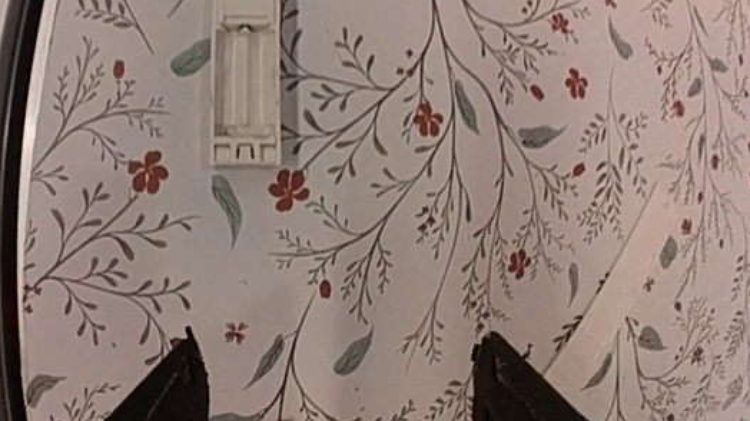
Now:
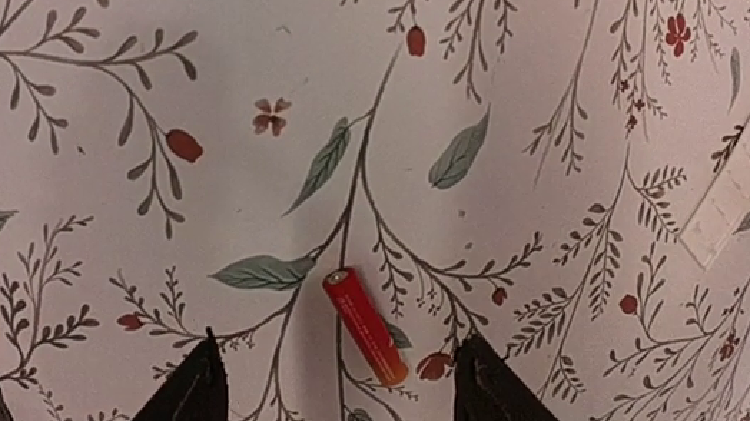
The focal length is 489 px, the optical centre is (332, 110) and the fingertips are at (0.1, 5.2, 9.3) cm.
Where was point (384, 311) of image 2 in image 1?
out of view
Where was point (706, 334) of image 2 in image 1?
out of view
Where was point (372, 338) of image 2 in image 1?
out of view
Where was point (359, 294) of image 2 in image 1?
out of view
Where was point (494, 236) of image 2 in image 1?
[380, 403]
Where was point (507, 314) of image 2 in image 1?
out of view
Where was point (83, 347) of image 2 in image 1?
out of view
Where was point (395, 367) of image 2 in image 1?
out of view
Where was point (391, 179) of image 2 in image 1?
[310, 369]
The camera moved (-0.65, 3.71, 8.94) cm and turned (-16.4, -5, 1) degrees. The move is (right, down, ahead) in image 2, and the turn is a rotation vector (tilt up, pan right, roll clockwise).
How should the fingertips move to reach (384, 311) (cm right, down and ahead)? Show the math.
Match in image 1: out of view, so can't triangulate
Depth ≈ 14.2 cm
Right of the camera ≈ 1.6 cm
Down from the camera ≈ 6.2 cm
Offset = (right, down, depth) − fingertips = (1.6, 6.2, 14.2) − (0.1, 5.2, 9.3) = (1.5, 1.0, 4.9) cm
Between the fingers? no
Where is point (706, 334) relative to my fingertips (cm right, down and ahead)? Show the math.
Match in image 1: out of view, so can't triangulate
Depth ≈ 16.2 cm
Right of the camera ≈ 17.1 cm
Down from the camera ≈ 10.3 cm
Offset = (right, down, depth) − fingertips = (17.1, 10.3, 16.2) − (0.1, 5.2, 9.3) = (17.0, 5.1, 6.9) cm
Between the fingers? no
